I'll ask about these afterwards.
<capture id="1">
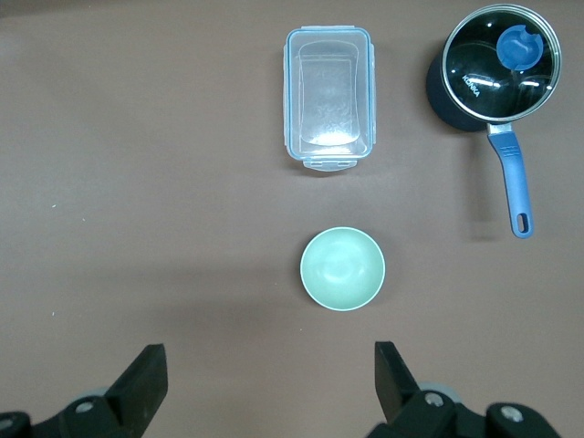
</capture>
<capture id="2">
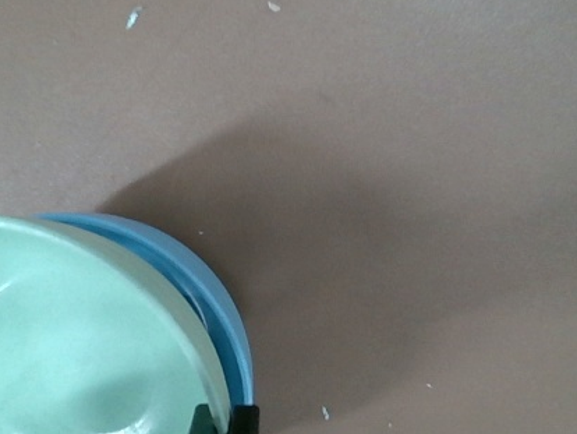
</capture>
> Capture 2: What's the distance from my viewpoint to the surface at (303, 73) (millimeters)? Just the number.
213
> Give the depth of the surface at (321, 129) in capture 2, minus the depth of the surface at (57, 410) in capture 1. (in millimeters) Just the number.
-403
